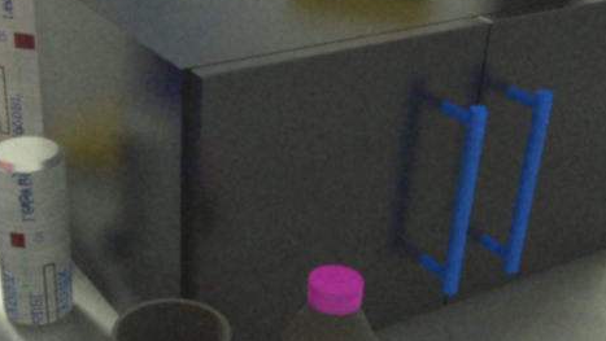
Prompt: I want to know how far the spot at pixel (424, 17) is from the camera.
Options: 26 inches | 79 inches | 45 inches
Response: 26 inches

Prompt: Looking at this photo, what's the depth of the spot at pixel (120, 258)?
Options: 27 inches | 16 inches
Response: 27 inches

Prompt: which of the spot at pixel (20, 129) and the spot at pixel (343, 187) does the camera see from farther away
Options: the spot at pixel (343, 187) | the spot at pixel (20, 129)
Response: the spot at pixel (20, 129)

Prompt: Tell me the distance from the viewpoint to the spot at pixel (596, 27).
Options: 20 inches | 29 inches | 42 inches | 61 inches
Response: 29 inches

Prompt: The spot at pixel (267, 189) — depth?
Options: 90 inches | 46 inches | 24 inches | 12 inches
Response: 24 inches

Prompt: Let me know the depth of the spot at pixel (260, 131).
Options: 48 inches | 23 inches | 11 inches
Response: 23 inches

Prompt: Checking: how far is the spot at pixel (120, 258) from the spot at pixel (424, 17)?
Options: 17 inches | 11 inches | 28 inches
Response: 11 inches

